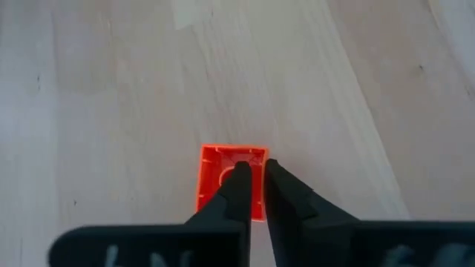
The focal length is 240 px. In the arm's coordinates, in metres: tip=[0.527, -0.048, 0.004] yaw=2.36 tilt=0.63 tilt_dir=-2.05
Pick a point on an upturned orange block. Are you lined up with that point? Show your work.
Upturned orange block: at (211, 168)
Spot straight below the gripper: (263, 174)
Error right in the image: about -0.020 m
Error up in the image: about 0.002 m
Image right, in the arm's axes = (cos(yaw), sin(yaw)) = (cos(2.36), sin(2.36)) = (-0.710, 0.704)
Image up, in the arm's axes = (-sin(yaw), cos(yaw)) = (-0.704, -0.710)
Move = error right * image right + error up * image up = -0.020 * (-0.710, 0.704) + 0.002 * (-0.704, -0.710) = (0.013, -0.015) m
Goal = tip + move = (0.527, -0.048) + (0.013, -0.015) = (0.540, -0.063) m
Length of the move = sqrt(0.013^2 + (-0.015)^2) = 0.01985 m
Lined up (within 0.02 m)? 0.01985 < 0.02, so yes
